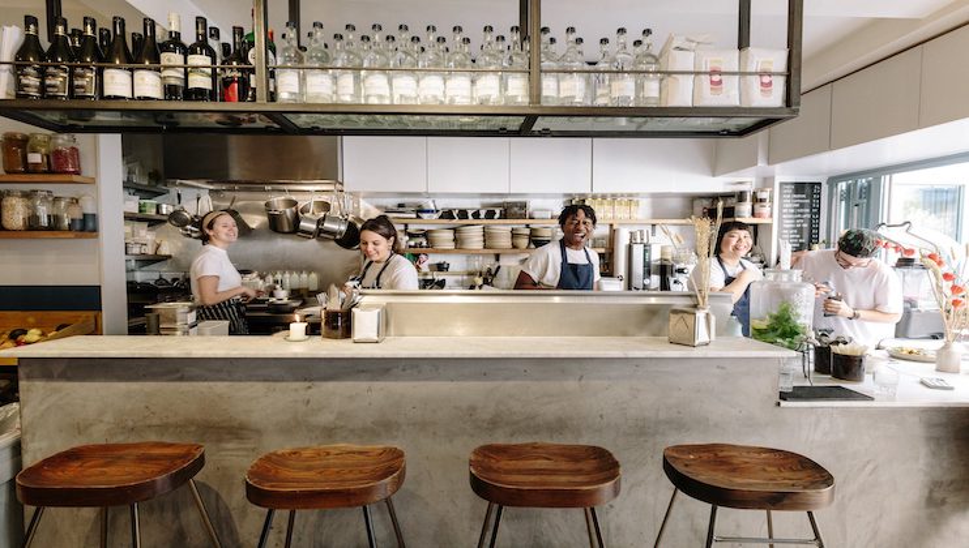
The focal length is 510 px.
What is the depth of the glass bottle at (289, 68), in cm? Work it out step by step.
Endpoints: (290, 24), (289, 102)
Real size: about 28.7 cm
Size in pixels = sqrt((290 - 289)^2 + (102 - 24)^2) = 78 px
Depth = focal length * real size / size in pixels = 510 * 28.7 / 78 = 187.7 cm
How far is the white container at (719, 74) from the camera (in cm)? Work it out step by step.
Endpoints: (716, 49), (716, 106)
Real size: about 21.5 cm
Size in pixels = 106 - 49 = 57 px
Depth = focal length * real size / size in pixels = 510 * 21.5 / 57 = 192.4 cm
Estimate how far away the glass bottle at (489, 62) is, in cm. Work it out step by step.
Endpoints: (486, 25), (487, 105)
Real size: about 30.4 cm
Size in pixels = sqrt((487 - 486)^2 + (105 - 25)^2) = 80 px
Depth = focal length * real size / size in pixels = 510 * 30.4 / 80 = 193.8 cm
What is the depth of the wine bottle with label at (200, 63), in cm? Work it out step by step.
Endpoints: (201, 16), (200, 101)
Real size: about 31.6 cm
Size in pixels = sqrt((201 - 200)^2 + (101 - 16)^2) = 85 px
Depth = focal length * real size / size in pixels = 510 * 31.6 / 85 = 189.6 cm
